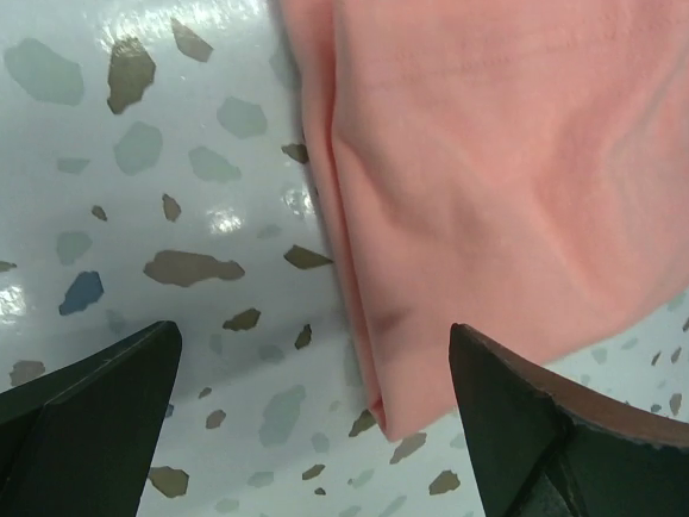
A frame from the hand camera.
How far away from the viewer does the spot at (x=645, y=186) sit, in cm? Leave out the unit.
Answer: 20.3
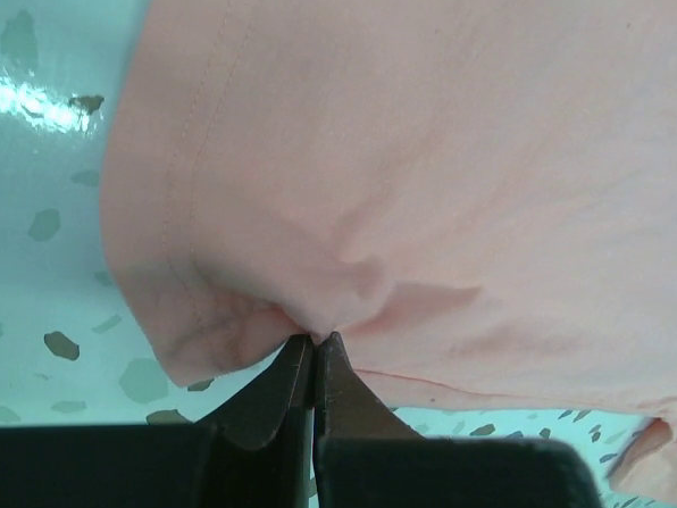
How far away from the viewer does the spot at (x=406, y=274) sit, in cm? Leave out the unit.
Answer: 18.4
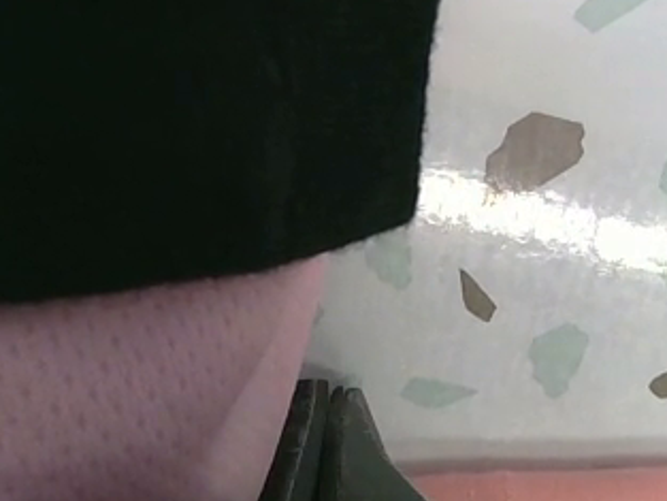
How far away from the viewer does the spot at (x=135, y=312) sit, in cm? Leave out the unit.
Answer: 5.3
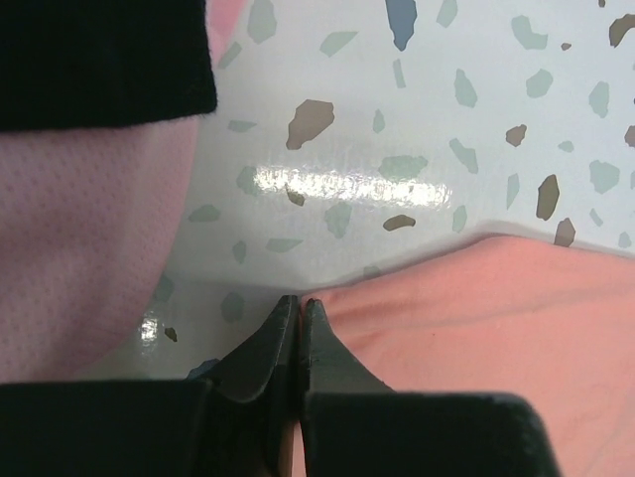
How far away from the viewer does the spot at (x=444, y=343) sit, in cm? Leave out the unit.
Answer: 17.3
